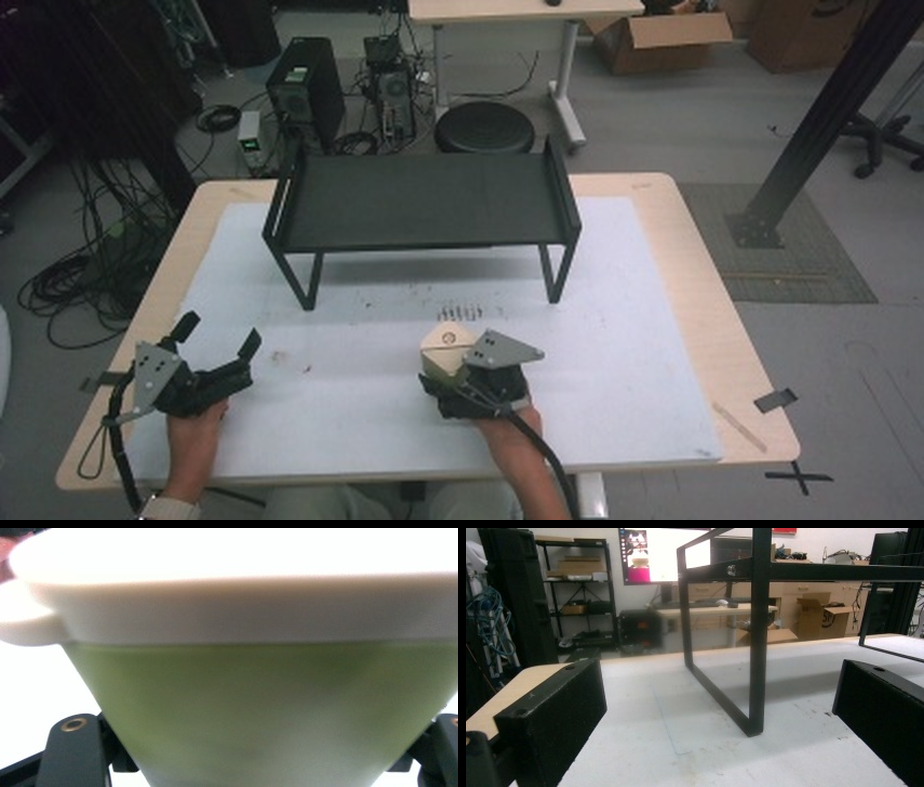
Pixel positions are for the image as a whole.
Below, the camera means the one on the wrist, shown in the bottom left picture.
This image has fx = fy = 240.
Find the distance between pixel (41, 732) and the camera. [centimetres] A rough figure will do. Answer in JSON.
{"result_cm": 16}
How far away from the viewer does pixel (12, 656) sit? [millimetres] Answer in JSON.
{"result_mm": 217}
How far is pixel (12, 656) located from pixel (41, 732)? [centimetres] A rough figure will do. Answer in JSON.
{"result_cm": 10}
